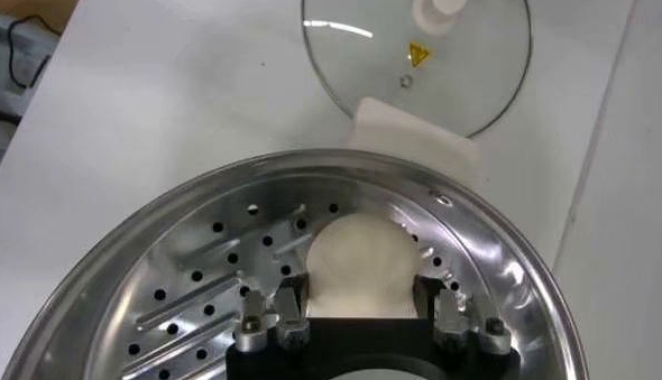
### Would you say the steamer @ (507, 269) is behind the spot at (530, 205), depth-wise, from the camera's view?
nope

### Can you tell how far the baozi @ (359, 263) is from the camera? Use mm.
Maybe 232mm.

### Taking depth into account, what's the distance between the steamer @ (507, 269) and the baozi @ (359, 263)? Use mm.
91mm or so.

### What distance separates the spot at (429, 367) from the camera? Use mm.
132mm or so.

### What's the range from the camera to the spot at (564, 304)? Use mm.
204mm, roughly.

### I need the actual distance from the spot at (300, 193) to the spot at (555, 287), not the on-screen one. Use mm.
About 166mm.

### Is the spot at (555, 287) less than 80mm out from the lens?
nope

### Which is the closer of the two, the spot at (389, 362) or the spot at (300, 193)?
The spot at (389, 362) is the nearer one.

